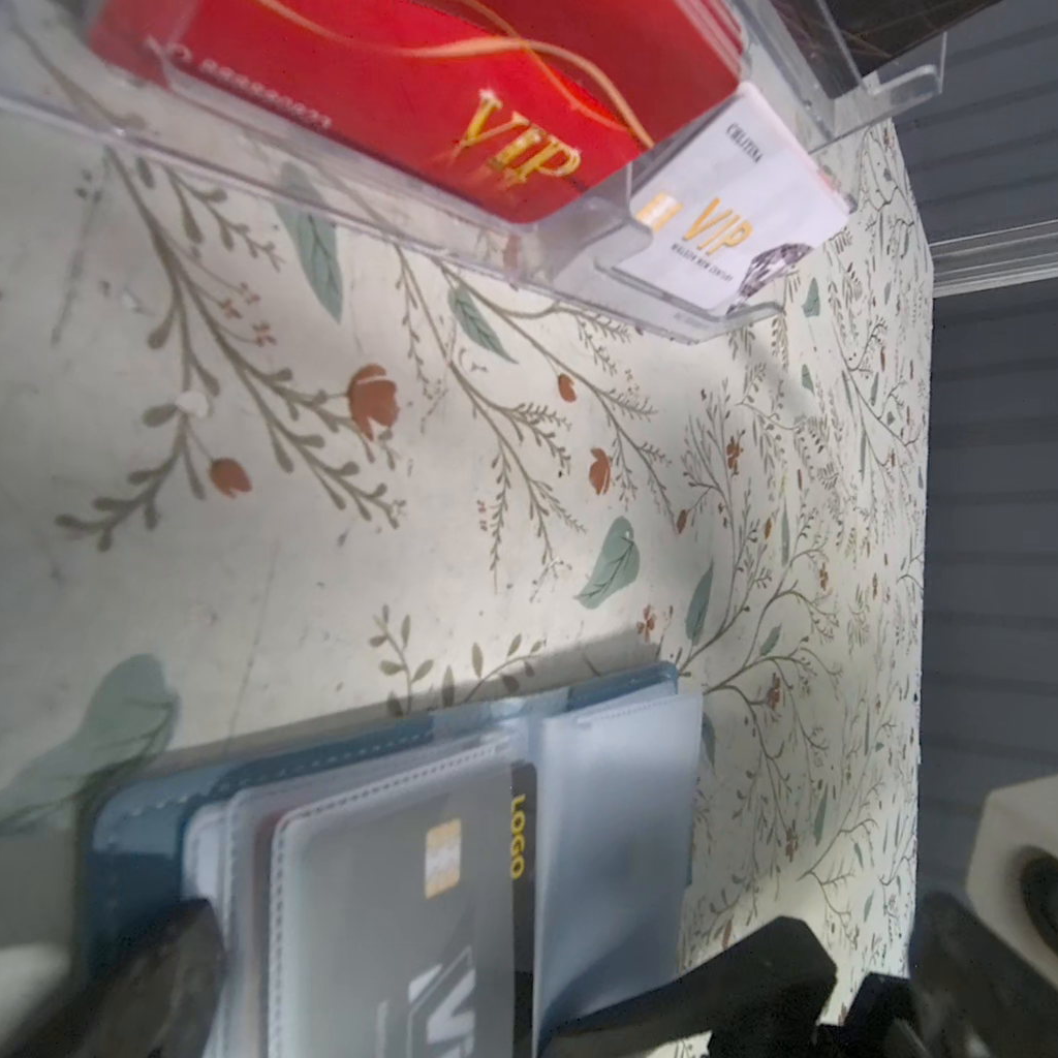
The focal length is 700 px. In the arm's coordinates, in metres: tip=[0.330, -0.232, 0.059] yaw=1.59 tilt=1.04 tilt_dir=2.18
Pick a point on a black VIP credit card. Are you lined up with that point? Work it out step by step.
Black VIP credit card: at (405, 870)
Going straight down, the gripper lands at: (384, 878)
Offset right in the picture ~ 0.004 m
Offset up in the picture ~ 0.000 m
Picture right, in the arm's axes = (cos(yaw), sin(yaw)) = (cos(1.59), sin(1.59)) = (-0.019, 1.000)
Picture up, in the arm's axes = (-sin(yaw), cos(yaw)) = (-1.000, -0.019)
Move = offset right * picture right + offset up * picture up = 0.004 * (-0.019, 1.000) + 0.000 * (-1.000, -0.019) = (0.000, 0.004) m
Goal = tip + move = (0.330, -0.232) + (0.000, 0.004) = (0.330, -0.228) m
Distance to move = sqrt(0.000**2 + 0.004**2) = 0.004 m
Lined up (within 0.02 m)? 0.004 < 0.02, so yes
